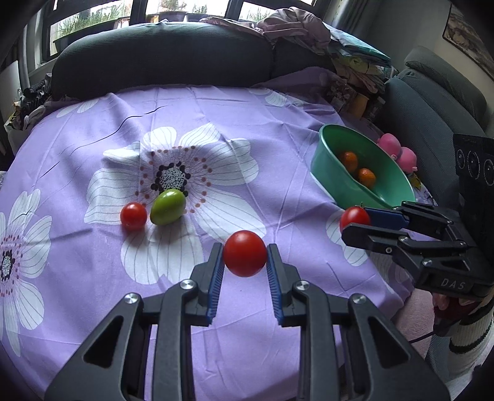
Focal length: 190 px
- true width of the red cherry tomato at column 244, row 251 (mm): 26
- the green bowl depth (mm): 292
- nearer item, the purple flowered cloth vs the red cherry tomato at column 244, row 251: red cherry tomato
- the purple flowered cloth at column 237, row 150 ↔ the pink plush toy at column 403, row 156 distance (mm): 608
